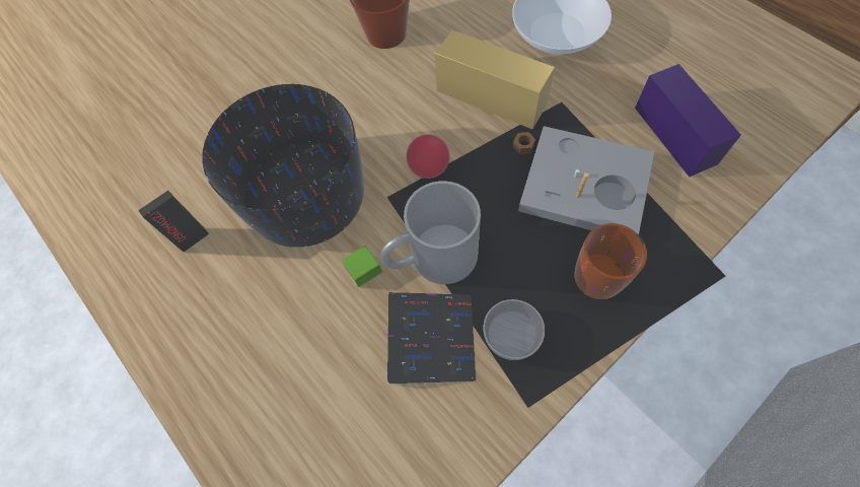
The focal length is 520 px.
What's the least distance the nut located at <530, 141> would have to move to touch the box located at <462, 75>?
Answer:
0.016 m
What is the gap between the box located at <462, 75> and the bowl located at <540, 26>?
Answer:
0.057 m
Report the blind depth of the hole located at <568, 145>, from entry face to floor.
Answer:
0.004 m
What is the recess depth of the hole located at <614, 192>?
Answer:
0.018 m
